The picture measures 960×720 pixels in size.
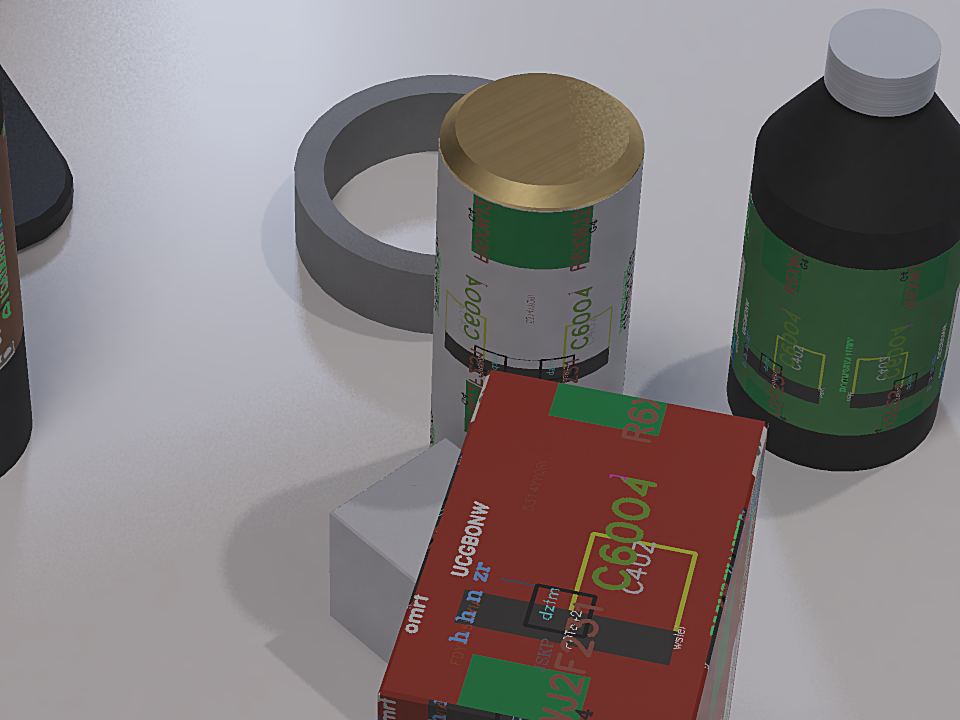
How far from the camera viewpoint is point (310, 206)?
0.962 meters

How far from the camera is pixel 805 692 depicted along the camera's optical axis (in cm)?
86.2

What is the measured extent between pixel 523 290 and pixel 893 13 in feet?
0.430

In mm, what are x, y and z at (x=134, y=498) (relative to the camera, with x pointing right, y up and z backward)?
(-98, -39, -906)

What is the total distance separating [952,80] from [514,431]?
1.361ft

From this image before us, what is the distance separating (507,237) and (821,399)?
0.134 meters

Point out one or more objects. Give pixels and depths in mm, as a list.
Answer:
- can (532, 240): 812 mm

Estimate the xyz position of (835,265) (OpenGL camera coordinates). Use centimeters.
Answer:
(9.7, 2.6, -86.8)

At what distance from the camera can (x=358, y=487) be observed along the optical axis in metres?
0.912

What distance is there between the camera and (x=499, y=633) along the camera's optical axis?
0.640 m

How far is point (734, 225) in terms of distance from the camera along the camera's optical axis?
99.8cm

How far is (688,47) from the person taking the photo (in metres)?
1.061

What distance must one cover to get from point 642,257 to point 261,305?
4.68 inches

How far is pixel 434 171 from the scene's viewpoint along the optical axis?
1.012 meters

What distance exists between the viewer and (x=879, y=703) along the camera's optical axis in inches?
33.87

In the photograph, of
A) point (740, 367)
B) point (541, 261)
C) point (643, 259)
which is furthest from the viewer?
point (643, 259)

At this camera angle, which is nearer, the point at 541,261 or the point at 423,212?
the point at 541,261

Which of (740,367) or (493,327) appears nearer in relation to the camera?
(493,327)
